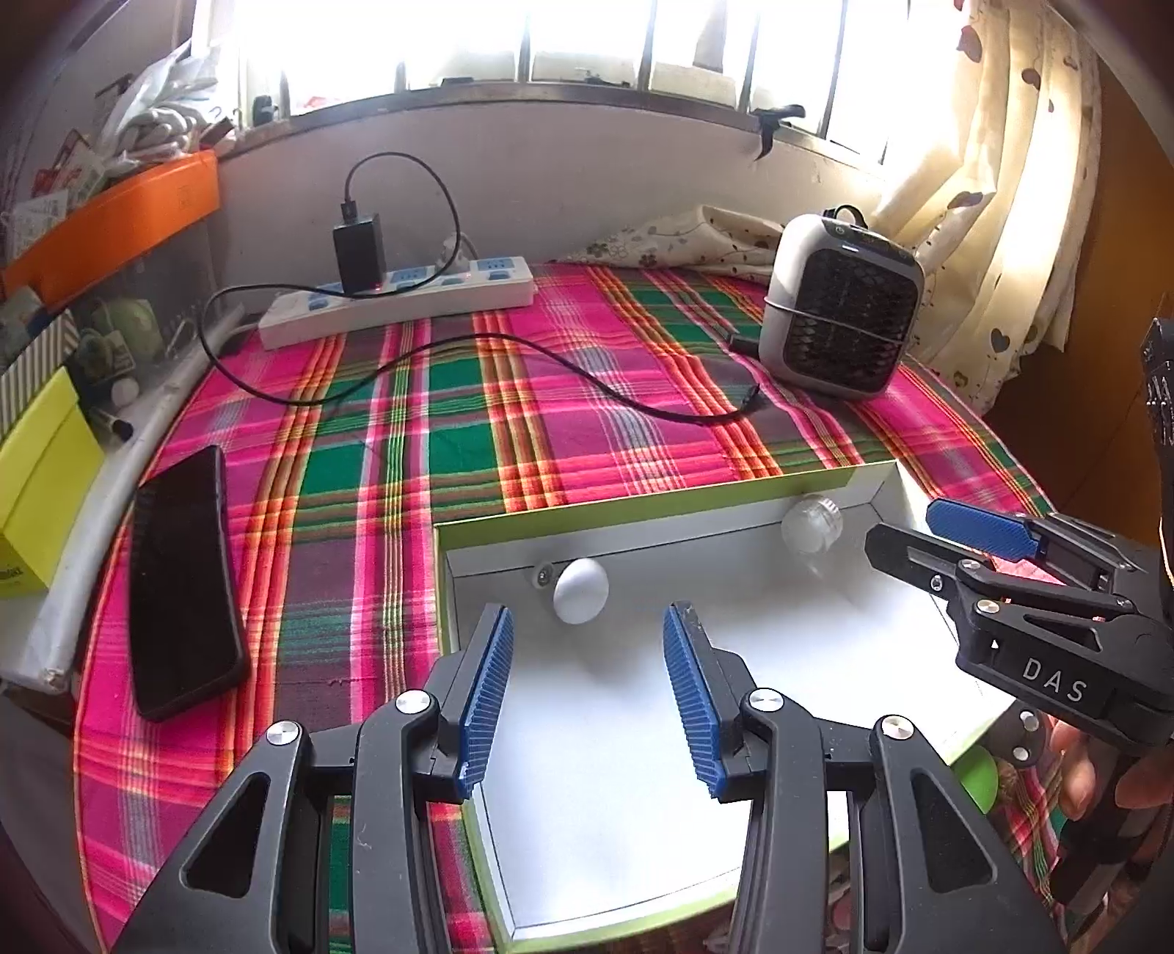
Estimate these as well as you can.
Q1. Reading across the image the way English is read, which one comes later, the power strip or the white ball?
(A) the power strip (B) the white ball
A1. (B)

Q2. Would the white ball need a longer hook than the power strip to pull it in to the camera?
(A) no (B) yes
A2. (A)

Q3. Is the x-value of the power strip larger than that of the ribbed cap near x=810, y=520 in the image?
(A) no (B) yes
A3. (A)

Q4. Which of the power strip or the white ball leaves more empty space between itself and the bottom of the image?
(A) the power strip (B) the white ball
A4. (A)

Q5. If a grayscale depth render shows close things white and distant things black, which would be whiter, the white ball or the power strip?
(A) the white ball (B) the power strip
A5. (A)

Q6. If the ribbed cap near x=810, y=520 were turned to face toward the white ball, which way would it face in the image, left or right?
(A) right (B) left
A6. (B)

